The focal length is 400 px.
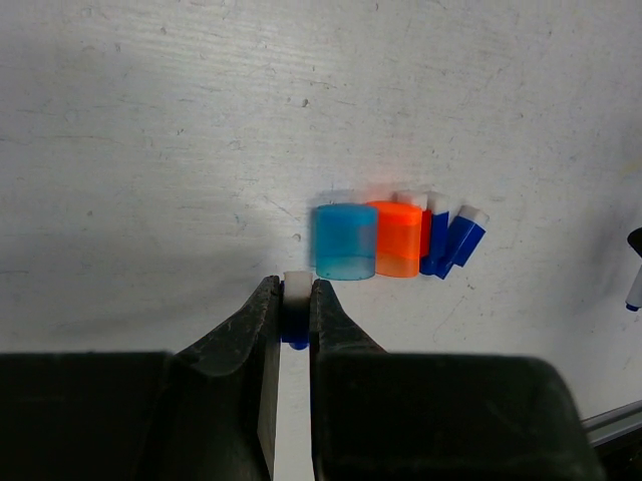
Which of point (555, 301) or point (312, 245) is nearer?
point (312, 245)

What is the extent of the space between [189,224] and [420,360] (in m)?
0.131

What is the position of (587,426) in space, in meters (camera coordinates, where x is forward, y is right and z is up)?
(0.371, 0.261, -0.174)

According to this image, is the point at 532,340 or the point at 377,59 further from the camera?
the point at 532,340

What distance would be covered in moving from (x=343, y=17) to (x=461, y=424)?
153 mm

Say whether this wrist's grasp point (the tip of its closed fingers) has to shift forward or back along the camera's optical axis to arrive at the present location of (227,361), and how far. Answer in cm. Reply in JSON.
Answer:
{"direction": "back", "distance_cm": 7.6}

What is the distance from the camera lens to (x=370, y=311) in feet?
0.675

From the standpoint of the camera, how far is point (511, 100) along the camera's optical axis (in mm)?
195

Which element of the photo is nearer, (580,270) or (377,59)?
(377,59)

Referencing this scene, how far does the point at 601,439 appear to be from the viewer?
15.46 inches

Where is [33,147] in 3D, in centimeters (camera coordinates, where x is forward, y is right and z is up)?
(12.2, -8.8, 3.0)

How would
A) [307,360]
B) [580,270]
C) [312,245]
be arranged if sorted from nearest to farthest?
[307,360] < [312,245] < [580,270]

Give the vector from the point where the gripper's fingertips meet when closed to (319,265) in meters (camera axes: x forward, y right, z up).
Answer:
(0.023, 0.008, 0.008)

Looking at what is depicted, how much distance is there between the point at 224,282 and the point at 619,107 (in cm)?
24.8

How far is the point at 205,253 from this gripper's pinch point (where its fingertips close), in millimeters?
41

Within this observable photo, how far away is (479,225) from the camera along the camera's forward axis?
199 millimetres

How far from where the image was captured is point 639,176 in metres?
0.264

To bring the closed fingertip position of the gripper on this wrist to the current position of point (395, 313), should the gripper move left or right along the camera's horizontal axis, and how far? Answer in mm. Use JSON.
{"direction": "right", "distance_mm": 50}

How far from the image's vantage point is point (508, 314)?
0.846ft

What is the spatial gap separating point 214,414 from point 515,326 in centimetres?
26.4

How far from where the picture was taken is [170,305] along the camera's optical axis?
0.159 metres

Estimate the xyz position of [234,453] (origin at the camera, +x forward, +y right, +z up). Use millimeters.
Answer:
(61, -12, -33)

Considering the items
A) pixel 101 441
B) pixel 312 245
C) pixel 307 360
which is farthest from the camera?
pixel 312 245

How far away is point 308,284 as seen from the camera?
0.133 meters

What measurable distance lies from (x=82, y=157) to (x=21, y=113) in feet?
0.065

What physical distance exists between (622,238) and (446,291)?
6.40 inches

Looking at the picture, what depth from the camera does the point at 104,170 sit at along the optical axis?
0.434ft
